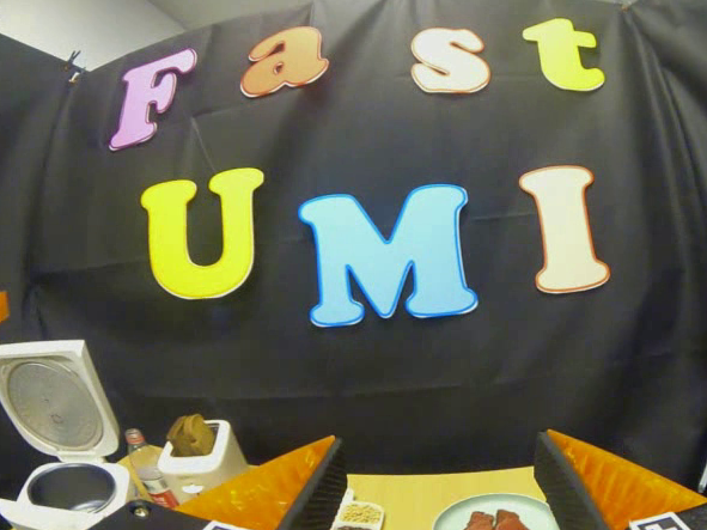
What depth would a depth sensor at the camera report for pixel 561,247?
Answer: approx. 710 mm
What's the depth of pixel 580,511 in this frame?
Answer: approx. 74 mm
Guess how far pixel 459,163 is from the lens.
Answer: approx. 757 mm
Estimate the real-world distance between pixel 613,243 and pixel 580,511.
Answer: approx. 798 mm
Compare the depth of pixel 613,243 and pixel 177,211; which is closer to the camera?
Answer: pixel 613,243
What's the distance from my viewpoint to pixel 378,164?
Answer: approx. 779 mm
